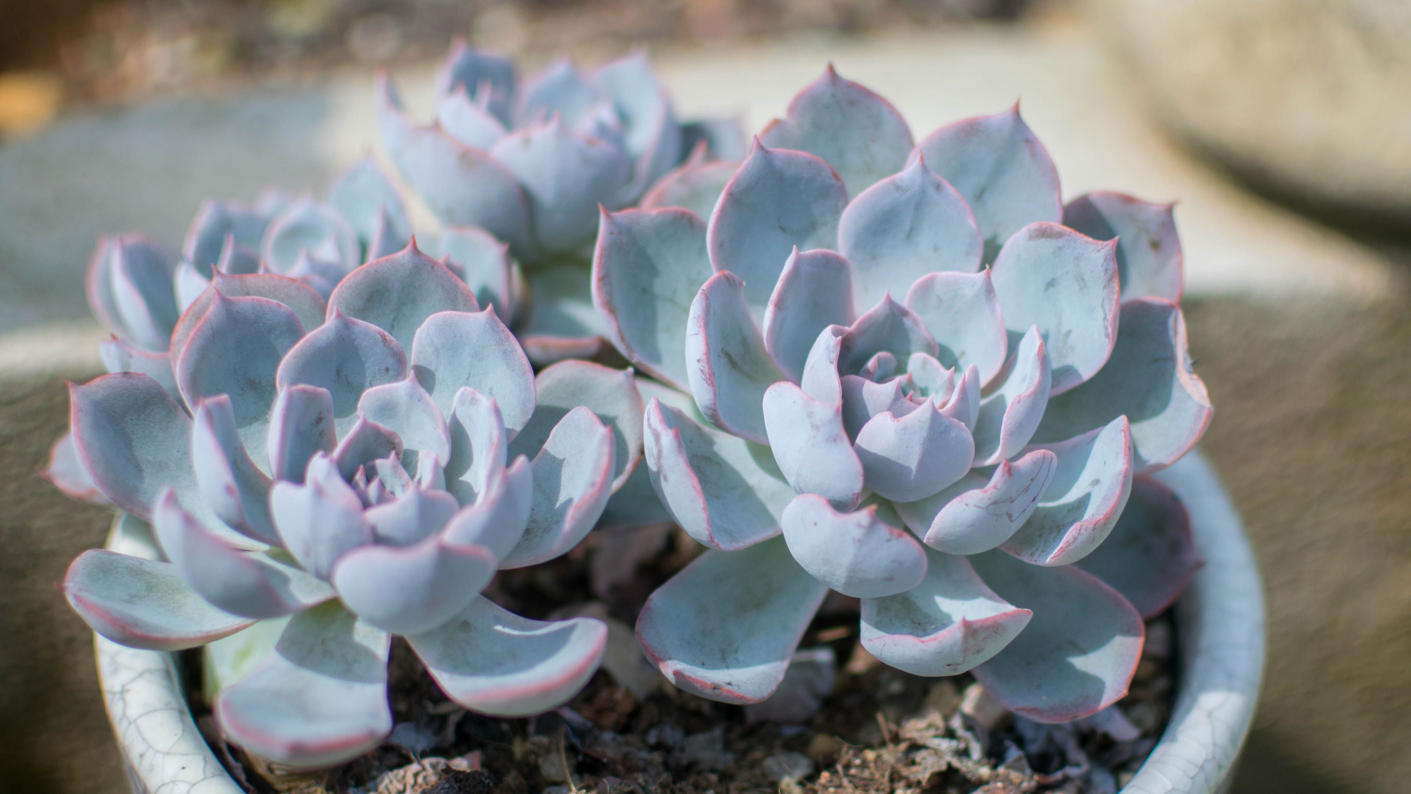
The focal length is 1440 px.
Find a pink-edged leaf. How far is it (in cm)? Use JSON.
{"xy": [510, 659], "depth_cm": 23.6}
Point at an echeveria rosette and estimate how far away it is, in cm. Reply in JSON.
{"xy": [909, 408], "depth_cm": 25.1}
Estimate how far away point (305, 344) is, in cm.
24.6
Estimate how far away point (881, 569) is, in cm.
23.7
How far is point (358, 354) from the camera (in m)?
0.251
